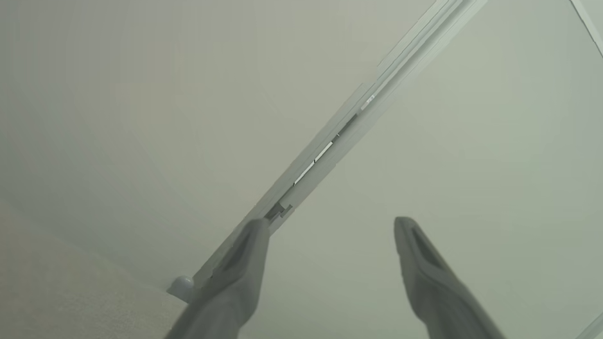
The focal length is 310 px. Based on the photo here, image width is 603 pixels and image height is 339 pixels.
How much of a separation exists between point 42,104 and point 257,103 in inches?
14.21

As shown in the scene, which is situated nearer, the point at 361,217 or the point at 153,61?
the point at 153,61

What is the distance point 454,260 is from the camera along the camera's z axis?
2.494 ft

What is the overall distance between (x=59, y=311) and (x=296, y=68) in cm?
50.9

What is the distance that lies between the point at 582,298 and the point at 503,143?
0.626 m

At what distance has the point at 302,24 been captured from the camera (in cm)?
61.2

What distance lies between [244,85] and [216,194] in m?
0.219

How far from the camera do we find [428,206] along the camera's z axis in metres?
0.724

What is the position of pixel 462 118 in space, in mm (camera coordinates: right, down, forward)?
(361, -116, 691)

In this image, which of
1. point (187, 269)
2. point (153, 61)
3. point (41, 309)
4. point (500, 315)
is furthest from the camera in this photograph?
point (500, 315)

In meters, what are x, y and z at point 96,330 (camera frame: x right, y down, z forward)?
(-0.186, 0.147, 0.286)

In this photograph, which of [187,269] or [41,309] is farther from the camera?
[187,269]

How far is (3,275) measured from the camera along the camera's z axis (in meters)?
0.275

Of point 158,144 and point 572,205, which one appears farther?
point 572,205

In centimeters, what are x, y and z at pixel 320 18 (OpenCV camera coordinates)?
(3.6, -27.8, 61.4)

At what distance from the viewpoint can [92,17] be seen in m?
0.568

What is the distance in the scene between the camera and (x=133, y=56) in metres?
0.587

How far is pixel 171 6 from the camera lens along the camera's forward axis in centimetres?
57.9

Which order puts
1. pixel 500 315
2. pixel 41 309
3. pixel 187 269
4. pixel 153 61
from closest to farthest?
pixel 41 309 → pixel 153 61 → pixel 187 269 → pixel 500 315

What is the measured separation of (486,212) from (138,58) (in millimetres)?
817

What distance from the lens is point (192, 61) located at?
60.0cm

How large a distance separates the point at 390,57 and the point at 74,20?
55.2 cm

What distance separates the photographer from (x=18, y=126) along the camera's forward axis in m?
0.586
